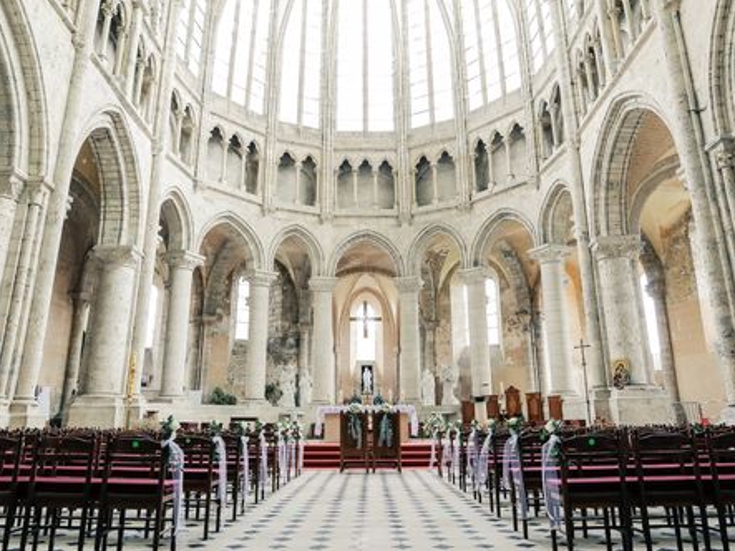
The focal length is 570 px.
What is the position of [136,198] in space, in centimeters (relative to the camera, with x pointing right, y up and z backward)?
(-687, 232, -1680)

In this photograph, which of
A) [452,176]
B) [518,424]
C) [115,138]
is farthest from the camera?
[452,176]

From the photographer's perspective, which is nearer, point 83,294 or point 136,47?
point 136,47

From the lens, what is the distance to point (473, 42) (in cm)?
2463

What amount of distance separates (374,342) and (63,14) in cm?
2437

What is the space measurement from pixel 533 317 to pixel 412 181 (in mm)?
8494

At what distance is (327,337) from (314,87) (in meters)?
11.4

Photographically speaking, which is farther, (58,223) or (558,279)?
(558,279)

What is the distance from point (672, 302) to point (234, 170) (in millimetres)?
18070

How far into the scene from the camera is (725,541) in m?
4.51

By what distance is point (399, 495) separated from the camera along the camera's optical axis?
983 centimetres

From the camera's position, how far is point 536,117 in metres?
21.1

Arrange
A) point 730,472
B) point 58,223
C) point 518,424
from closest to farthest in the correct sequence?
point 730,472, point 518,424, point 58,223

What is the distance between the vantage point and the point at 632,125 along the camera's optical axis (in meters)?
15.6

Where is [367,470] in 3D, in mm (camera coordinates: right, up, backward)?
(-7, -4692, -14256)

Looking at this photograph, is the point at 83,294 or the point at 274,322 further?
the point at 274,322

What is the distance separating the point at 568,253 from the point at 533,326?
6.87 metres

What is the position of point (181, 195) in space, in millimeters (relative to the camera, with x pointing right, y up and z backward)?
(-6593, 2882, -20023)

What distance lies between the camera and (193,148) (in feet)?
69.6

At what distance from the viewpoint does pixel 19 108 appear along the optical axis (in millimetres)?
11154

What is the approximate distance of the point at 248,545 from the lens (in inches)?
234

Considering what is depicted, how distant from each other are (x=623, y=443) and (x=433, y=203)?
19979mm

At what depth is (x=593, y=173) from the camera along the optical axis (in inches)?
662
